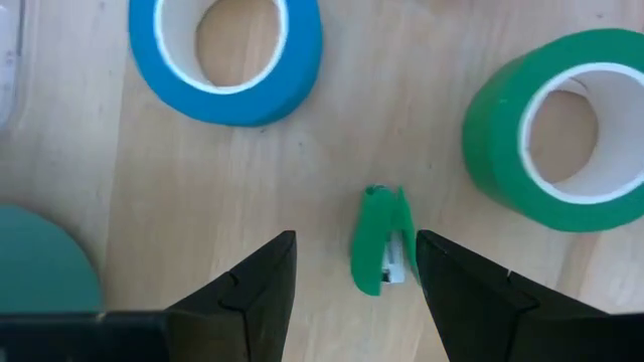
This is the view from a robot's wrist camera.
If a visual-servo error is the green tape @ x=558, y=132's pixel position minus the blue tape @ x=226, y=45's, does the x part of that error point right or left? right
Suppose an object were set at the exact midpoint of the blue tape @ x=226, y=45 and the green tape @ x=558, y=132. Would it show up right of the blue tape @ x=226, y=45 in the image? yes
